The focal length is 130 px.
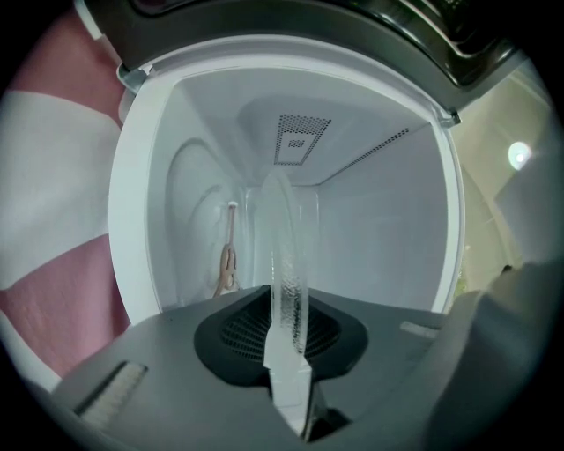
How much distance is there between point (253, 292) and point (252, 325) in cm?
2.4

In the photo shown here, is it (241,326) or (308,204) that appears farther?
(308,204)

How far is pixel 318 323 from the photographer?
6.8cm

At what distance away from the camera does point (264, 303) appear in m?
0.09

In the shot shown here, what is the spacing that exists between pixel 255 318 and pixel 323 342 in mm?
47

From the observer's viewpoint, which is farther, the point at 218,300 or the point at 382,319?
the point at 218,300

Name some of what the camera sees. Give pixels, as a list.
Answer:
- cavity floor [198, 230]
- glass turntable plate [285, 263]

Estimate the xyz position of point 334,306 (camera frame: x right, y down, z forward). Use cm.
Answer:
(3.2, 5.0, 6.9)

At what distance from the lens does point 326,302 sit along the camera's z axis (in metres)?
0.07

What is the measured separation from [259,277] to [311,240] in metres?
0.15

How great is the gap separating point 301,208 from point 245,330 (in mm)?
269

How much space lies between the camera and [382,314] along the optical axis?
2.08 inches

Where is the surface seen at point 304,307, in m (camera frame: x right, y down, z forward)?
(0.017, 0.059, 0.084)

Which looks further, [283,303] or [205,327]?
[283,303]

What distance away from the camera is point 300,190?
303 mm

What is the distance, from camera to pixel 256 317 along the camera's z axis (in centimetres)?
8.2

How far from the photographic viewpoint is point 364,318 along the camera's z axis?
5.4cm

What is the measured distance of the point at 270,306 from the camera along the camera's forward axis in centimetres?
9.8
